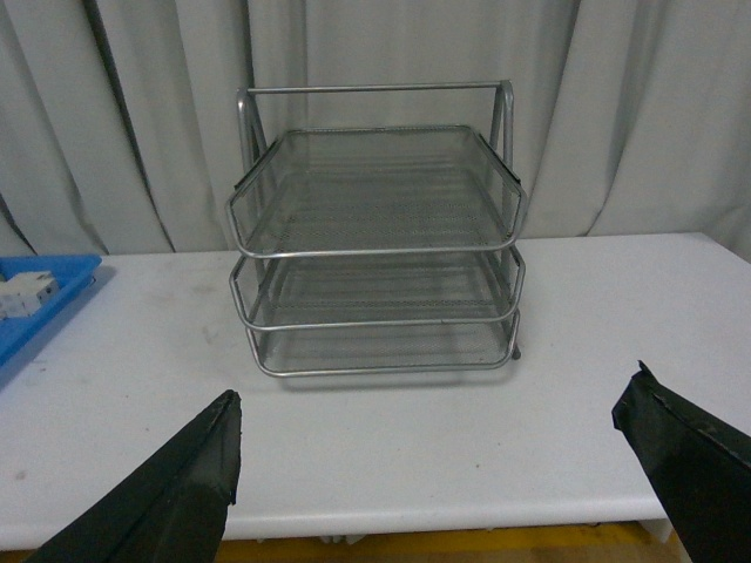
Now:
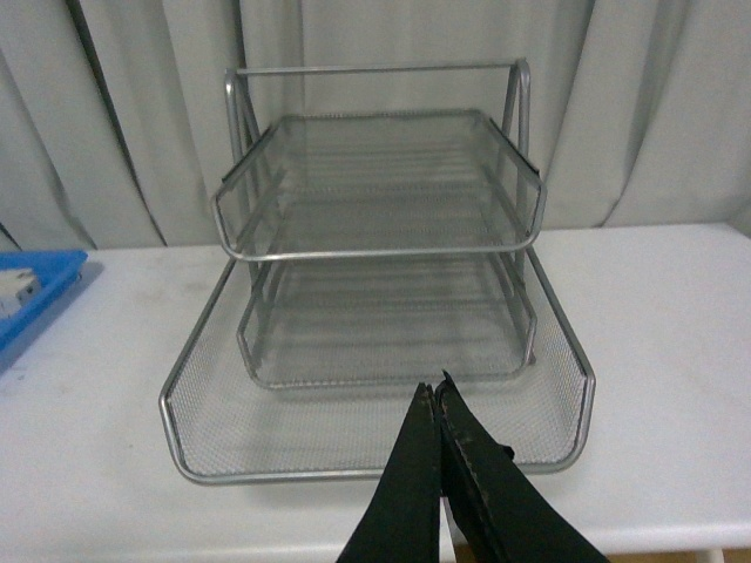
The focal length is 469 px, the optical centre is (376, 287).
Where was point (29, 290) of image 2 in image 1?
[48, 290]
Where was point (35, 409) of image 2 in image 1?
[57, 398]
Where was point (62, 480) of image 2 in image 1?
[85, 458]
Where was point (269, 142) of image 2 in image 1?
[275, 154]
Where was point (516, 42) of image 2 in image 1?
[503, 64]
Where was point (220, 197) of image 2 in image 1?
[233, 202]
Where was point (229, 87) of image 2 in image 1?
[240, 104]
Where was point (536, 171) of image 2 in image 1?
[518, 180]
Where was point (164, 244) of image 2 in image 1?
[173, 250]
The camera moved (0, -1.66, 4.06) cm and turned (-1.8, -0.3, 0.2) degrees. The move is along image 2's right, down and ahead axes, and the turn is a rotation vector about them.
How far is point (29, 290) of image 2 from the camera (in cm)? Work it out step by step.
In image 1: (48, 290)
Lens distortion: small
Corrected for the turn = (48, 290) rotated by (1.8, 0.3, -0.2) degrees = (52, 276)
Parallax in x = 52 - 29 = 23 px
Pixels from centre = 52 - 376 = -324 px
Depth = (focal length × move right - pixels from centre × move ahead) / parallax = (469 × 0 - (-324) × 4.06) / 23 = (0 - (-1315.44)) / 23 = 1315.44 / 23 = 57.2 cm
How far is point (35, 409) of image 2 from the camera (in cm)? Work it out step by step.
In image 1: (57, 398)
Lens distortion: small
Corrected for the turn = (57, 398) rotated by (1.8, 0.3, -0.2) degrees = (63, 383)
Parallax in x = 63 - 35 = 28 px
Pixels from centre = 63 - 376 = -313 px
Depth = (focal length × move right - pixels from centre × move ahead) / parallax = (469 × 0 - (-313) × 4.06) / 28 = (0 - (-1270.78)) / 28 = 1270.78 / 28 = 45.4 cm
